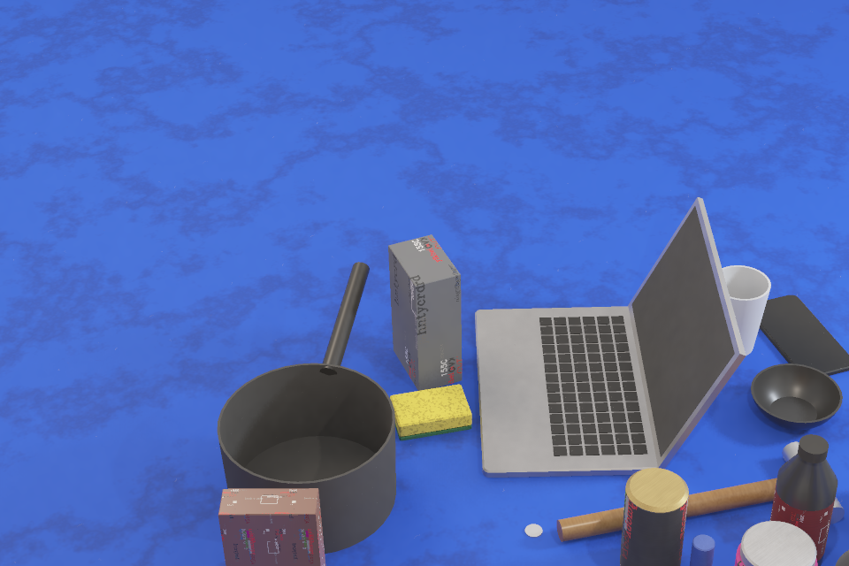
hey which is further back, pixel x=631, y=317 or the bottle at x=806, y=492
Tell me briefly.
It would be pixel x=631, y=317.

Farther one, pixel x=203, y=263 or the sponge at x=431, y=412? Tell me briefly.
I'd go with pixel x=203, y=263.

Compare the depth of the pot at x=317, y=434 and pixel x=148, y=237; which is closer to the camera? Tell me briefly.
The pot at x=317, y=434 is nearer.

Where along the depth axis is the laptop at x=609, y=370, counting from the camera? Use feet. Tell me briefly.
The depth is 6.2 feet.

How far does pixel x=439, y=302 lie from the point of view of this shot? Use feet. Tell me briefly.
It's roughly 5.9 feet from the lens.

How much distance lies between the pot at x=317, y=434 and the bottle at x=806, y=492, point to point? Use feet. Tell me briefly.
My estimate is 1.9 feet.

What's the z-distance of pixel x=845, y=198 from the camera? Use feet. Tell me briefly.
Roughly 7.2 feet from the viewpoint.

